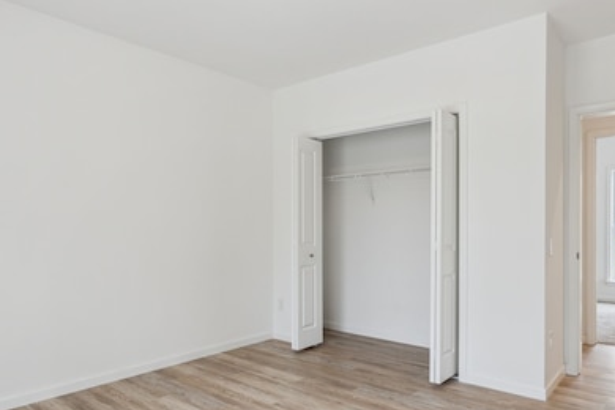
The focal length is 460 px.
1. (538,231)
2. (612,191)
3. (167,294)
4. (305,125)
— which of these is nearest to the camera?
(538,231)

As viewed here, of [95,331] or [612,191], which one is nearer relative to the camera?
[95,331]

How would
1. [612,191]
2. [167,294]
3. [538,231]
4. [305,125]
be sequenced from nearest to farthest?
[538,231]
[167,294]
[305,125]
[612,191]

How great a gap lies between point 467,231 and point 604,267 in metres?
5.58

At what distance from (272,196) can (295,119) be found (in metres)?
0.85

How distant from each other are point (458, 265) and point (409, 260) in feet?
3.26

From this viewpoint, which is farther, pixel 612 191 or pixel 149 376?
pixel 612 191

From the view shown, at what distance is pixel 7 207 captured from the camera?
3.02 m

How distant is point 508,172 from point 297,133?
2.06 meters

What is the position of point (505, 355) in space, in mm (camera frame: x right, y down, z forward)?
(1445, 1103, 3332)

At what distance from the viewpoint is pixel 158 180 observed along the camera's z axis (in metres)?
3.91

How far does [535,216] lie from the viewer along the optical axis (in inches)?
128

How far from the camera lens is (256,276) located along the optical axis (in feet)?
15.6

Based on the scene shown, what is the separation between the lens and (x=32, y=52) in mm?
3212

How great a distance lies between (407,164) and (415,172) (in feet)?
0.41

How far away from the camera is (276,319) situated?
4.90m

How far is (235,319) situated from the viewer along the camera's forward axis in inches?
178

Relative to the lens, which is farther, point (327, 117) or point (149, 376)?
point (327, 117)

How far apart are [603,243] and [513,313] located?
5.55 m

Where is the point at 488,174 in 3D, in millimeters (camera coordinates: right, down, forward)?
(1351, -223, 3501)

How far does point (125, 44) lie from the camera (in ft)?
12.3

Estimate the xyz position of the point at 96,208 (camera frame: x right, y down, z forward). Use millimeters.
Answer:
(-1590, 35, 3487)

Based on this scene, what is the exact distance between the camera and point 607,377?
144 inches
